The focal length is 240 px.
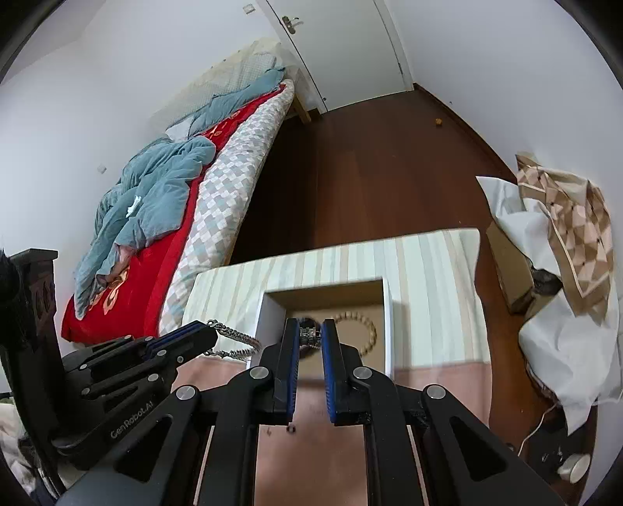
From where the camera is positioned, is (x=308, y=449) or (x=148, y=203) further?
(x=148, y=203)

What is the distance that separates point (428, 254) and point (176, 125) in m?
2.41

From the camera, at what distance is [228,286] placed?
491mm

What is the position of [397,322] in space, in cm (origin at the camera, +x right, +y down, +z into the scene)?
(12.2, 8.0, 31.3)

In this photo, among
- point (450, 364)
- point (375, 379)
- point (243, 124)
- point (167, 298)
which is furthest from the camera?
point (243, 124)

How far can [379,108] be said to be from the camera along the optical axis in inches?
63.00

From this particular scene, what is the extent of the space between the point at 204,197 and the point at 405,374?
747mm

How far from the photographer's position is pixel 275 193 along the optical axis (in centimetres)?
142.6

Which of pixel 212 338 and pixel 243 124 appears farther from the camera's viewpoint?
pixel 243 124

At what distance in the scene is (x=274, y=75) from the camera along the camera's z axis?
138.6 cm

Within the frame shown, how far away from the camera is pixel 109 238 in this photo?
794 millimetres

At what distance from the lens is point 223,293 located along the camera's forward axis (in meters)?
0.48

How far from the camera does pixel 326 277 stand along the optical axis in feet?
1.32

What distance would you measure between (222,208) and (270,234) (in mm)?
548

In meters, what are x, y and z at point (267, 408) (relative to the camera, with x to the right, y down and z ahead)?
(-0.013, 0.045, 0.066)

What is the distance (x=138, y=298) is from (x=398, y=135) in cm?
157.0

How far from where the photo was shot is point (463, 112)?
3.222 feet
